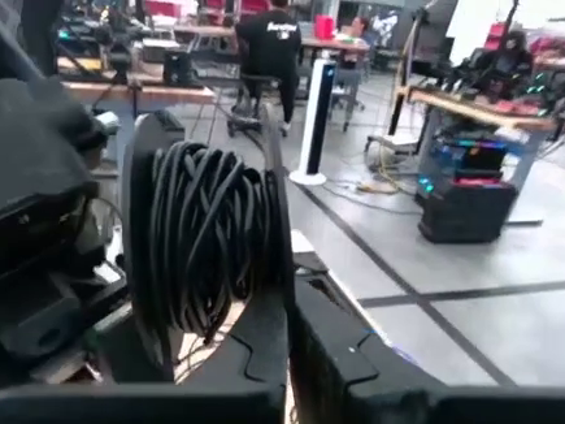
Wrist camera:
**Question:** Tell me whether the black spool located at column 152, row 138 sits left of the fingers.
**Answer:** Yes.

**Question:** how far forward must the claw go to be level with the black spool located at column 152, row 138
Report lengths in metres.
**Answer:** 0.024 m.

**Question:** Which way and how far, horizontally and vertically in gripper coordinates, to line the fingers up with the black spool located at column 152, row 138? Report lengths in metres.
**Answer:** Left 0.037 m, up 0.038 m.

